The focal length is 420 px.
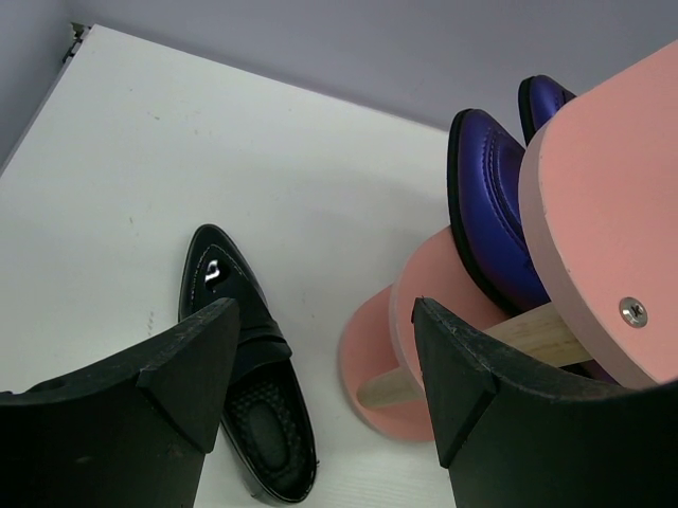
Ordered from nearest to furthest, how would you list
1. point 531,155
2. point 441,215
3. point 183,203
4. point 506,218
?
point 531,155 < point 506,218 < point 183,203 < point 441,215

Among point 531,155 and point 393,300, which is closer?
point 531,155

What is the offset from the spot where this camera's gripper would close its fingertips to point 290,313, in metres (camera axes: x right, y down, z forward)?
(-0.055, 0.048, 0.343)

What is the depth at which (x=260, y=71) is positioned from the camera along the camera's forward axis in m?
0.620

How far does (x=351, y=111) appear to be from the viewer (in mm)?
643

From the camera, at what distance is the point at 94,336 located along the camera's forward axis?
42.6cm

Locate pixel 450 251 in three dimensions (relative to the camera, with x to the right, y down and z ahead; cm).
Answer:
(9.3, -0.7, 35.3)

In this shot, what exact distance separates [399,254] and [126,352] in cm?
49.0

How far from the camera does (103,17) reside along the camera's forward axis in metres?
0.563

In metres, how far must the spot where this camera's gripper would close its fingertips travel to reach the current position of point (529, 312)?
0.115

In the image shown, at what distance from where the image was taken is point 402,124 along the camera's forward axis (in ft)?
2.176

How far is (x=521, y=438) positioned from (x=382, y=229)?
51.8 centimetres

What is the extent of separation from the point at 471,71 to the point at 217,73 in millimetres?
367

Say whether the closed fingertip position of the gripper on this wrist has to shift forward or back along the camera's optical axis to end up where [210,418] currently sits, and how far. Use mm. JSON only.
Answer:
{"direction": "back", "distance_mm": 33}

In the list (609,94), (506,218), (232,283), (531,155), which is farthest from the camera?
(232,283)

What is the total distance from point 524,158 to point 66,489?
210 mm

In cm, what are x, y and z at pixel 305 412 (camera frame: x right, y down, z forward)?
(-3.4, 14.1, 38.3)

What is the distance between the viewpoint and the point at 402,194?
0.608m

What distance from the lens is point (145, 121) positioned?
0.537 meters

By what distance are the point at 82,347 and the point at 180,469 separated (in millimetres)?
398

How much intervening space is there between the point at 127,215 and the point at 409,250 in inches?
14.10

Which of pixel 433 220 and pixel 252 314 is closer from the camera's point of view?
pixel 252 314

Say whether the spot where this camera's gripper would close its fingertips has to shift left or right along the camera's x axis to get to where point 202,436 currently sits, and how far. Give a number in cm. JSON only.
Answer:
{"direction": "left", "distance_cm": 3.1}

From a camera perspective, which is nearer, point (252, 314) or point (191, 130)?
point (252, 314)

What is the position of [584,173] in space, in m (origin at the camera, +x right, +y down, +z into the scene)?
(0.114, -0.041, 0.193)

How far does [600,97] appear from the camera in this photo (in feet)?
0.727

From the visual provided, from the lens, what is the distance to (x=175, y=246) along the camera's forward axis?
0.485 meters
